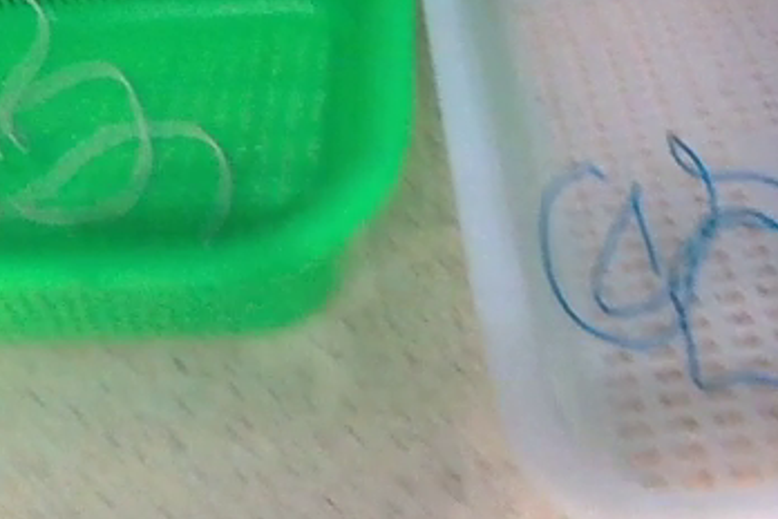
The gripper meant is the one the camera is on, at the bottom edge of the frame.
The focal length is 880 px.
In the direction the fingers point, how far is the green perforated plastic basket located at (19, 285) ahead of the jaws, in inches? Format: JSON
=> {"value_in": 5.7}
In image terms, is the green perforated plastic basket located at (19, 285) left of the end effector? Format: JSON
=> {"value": true}
